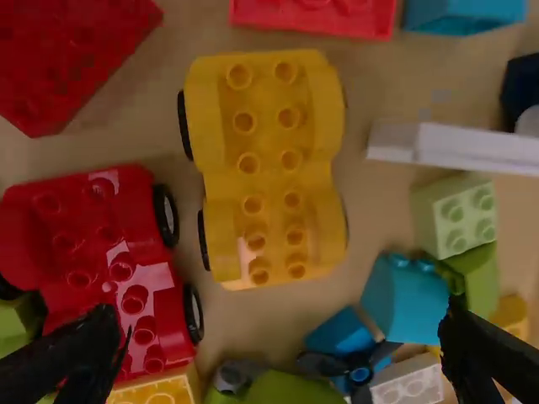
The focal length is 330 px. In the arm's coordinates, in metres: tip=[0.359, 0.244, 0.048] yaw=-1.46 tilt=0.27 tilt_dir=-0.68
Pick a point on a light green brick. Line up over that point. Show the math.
Light green brick: pixel (455, 215)
Going straight down, the gripper lands at: (257, 260)
Gap right in the picture ≈ 0.096 m
Gap up in the picture ≈ 0.012 m
Picture right, in the arm's axes = (cos(yaw), sin(yaw)) = (cos(-1.46), sin(-1.46)) = (0.111, -0.994)
Picture up, in the arm's axes = (-sin(yaw), cos(yaw)) = (0.994, 0.111)
Move = gap right × picture right + gap up × picture up = 0.096 × (0.111, -0.994) + 0.012 × (0.994, 0.111) = (0.023, -0.094) m
Goal = tip + move = (0.359, 0.244) + (0.023, -0.094) = (0.382, 0.150) m
Distance to move = √(0.023² + (-0.094)²) = 0.097 m
Lined up already (within 0.02 m)? 0.097 ≥ 0.02, so no
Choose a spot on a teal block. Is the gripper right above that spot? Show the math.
Teal block: pixel (405, 295)
Going straight down, the gripper lands at: (257, 260)
Gap right in the picture ≈ 0.074 m
Gap up in the picture ≈ -0.027 m
Picture right, in the arm's axes = (cos(yaw), sin(yaw)) = (cos(-1.46), sin(-1.46)) = (0.111, -0.994)
Picture up, in the arm's axes = (-sin(yaw), cos(yaw)) = (0.994, 0.111)
Move = gap right × picture right + gap up × picture up = 0.074 × (0.111, -0.994) + (-0.027) × (0.994, 0.111) = (-0.019, -0.077) m
Goal = tip + move = (0.359, 0.244) + (-0.019, -0.077) = (0.340, 0.167) m
Distance to move = √((-0.019)² + (-0.077)²) = 0.079 m
Lined up (within 0.02 m)? 0.079 ≥ 0.02, so no
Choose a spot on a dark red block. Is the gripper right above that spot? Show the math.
Dark red block: pixel (68, 59)
Going straight down, the gripper lands at: (257, 260)
Gap right in the picture ≈ -0.062 m
Gap up in the picture ≈ 0.077 m
Picture right, in the arm's axes = (cos(yaw), sin(yaw)) = (cos(-1.46), sin(-1.46)) = (0.111, -0.994)
Picture up, in the arm's axes = (-sin(yaw), cos(yaw)) = (0.994, 0.111)
Move = gap right × picture right + gap up × picture up = -0.062 × (0.111, -0.994) + 0.077 × (0.994, 0.111) = (0.070, 0.070) m
Goal = tip + move = (0.359, 0.244) + (0.070, 0.070) = (0.429, 0.314) m
Distance to move = √(0.070² + 0.070²) = 0.099 m
Lined up (within 0.02 m)? 0.099 ≥ 0.02, so no
